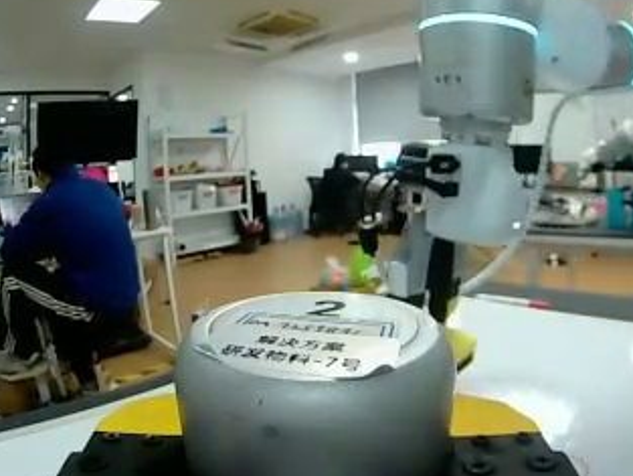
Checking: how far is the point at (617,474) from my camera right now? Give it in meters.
0.26 m.

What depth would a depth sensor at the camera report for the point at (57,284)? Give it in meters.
I'd estimate 1.43 m.

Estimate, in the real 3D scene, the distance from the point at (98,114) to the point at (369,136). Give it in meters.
About 4.42 m.

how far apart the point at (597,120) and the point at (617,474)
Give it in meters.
Around 5.05 m.

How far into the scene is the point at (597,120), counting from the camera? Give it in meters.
That's 4.03 m.

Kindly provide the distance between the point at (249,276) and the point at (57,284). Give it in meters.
My estimate is 2.62 m.

